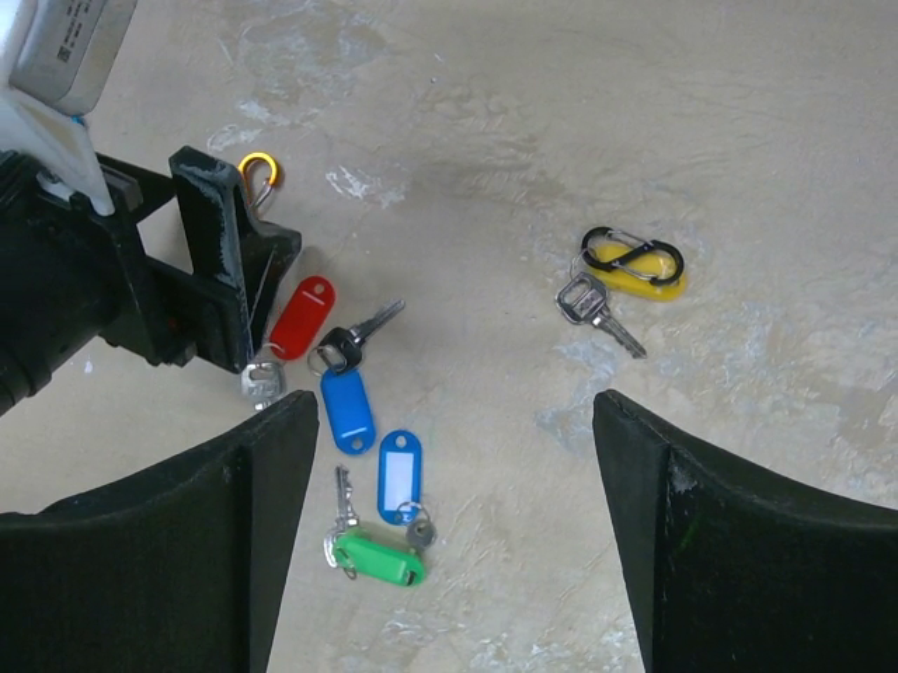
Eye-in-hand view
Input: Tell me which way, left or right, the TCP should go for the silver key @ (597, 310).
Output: right
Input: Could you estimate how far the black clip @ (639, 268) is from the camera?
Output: 27.6 cm
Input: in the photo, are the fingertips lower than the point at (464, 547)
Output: no
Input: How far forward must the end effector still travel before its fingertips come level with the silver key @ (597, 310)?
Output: 10.7 cm
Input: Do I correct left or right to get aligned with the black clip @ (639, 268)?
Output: right
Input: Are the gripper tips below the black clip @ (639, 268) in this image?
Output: yes
